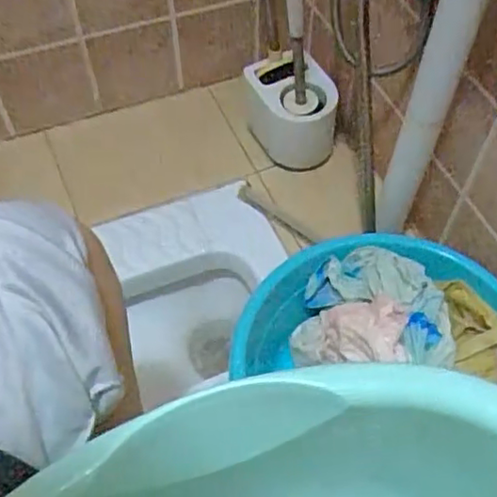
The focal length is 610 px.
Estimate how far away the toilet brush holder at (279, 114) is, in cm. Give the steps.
Opposite edges: (289, 52), (289, 171)
True size ≈ 19.7 cm
Apparent size = 171 - 52 = 119 px
Depth = focal length · true size / apparent size = 610 · 19.7 / 119 = 101.0 cm
